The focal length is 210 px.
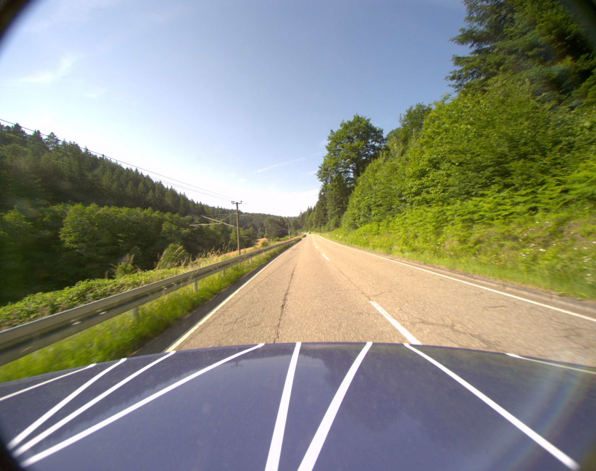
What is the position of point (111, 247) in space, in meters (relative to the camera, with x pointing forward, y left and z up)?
(66.64, 59.84, -3.00)

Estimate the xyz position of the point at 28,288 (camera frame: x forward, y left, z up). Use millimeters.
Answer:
(52160, 67502, -12596)

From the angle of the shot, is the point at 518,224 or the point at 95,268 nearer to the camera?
the point at 518,224

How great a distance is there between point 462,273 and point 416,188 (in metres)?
7.01

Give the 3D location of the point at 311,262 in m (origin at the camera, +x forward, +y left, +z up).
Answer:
(12.95, -0.78, -1.55)

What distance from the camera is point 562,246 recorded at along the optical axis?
5606 mm

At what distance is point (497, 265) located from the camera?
6.79 metres

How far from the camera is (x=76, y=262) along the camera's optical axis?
6318 cm

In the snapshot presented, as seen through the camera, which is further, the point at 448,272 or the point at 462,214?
the point at 462,214

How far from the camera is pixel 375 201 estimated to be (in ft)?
72.2

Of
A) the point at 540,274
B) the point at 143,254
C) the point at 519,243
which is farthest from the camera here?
the point at 143,254

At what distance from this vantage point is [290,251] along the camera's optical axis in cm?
2185

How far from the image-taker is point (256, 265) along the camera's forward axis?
437 inches

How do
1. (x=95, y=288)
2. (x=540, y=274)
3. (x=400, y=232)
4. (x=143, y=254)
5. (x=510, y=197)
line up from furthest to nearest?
1. (x=143, y=254)
2. (x=95, y=288)
3. (x=400, y=232)
4. (x=510, y=197)
5. (x=540, y=274)

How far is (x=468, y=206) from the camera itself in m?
9.00

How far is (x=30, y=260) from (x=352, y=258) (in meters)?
79.8

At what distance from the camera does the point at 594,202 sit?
19.4 ft

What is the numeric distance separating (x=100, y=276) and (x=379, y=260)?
290 ft

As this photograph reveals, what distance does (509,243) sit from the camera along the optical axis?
6909mm

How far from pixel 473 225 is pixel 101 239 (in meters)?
88.3

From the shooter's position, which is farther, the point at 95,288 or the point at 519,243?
the point at 95,288

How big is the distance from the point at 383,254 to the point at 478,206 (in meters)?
6.51

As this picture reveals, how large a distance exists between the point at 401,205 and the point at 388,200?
1.64 meters
